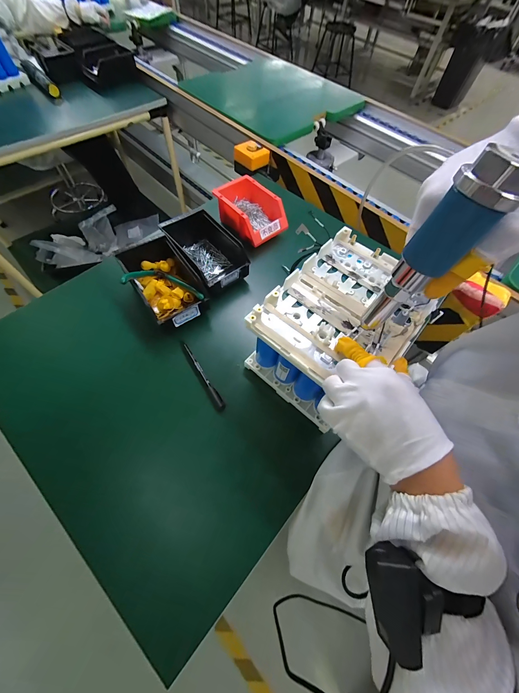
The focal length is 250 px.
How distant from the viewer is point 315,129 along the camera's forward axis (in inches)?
37.16

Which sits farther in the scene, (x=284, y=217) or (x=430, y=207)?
(x=284, y=217)

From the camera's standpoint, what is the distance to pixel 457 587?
7.45 inches

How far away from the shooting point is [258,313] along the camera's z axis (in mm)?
325

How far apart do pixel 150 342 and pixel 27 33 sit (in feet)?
6.749

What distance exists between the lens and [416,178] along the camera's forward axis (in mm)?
967

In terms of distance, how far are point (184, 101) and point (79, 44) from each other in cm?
57.2

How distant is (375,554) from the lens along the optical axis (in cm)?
20.8

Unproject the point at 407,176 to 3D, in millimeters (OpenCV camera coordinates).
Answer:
(565, -650, 972)

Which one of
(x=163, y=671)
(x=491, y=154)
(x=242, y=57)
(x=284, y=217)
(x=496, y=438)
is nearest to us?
(x=491, y=154)

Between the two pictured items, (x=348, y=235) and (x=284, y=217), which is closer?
(x=348, y=235)

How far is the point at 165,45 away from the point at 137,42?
9.88 inches

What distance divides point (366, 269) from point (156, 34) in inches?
97.70

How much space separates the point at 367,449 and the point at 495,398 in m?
0.164

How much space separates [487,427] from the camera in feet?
0.869

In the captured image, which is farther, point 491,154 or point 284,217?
point 284,217

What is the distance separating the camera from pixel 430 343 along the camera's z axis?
2.341 ft

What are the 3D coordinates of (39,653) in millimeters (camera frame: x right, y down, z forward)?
(-844, 1178, 977)

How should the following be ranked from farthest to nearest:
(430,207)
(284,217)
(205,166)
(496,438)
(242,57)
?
(205,166), (242,57), (284,217), (496,438), (430,207)

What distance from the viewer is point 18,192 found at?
1849mm

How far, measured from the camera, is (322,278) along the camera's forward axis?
1.204 feet

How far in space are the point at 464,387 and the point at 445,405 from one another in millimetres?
30

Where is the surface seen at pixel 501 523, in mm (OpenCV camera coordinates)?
(221, 162, 232)
